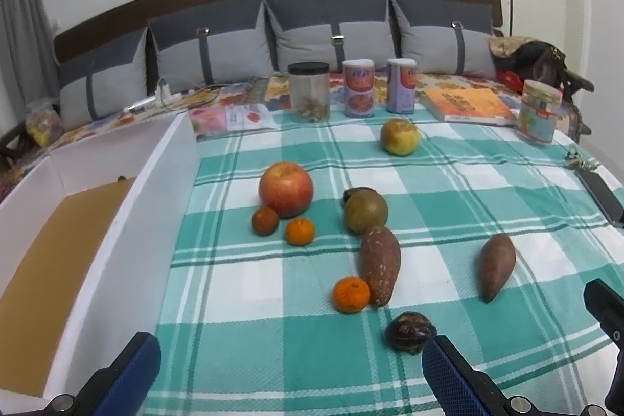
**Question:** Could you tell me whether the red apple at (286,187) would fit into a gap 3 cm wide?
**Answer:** nope

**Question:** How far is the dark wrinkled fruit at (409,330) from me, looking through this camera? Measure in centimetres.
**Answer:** 22.2 cm

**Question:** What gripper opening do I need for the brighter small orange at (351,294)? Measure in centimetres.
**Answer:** 3.3 cm

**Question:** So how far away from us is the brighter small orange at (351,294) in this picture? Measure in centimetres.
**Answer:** 25.9 cm

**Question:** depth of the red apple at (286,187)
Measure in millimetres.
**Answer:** 354 mm

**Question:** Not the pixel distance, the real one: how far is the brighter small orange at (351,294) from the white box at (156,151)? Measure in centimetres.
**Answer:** 28.1 cm

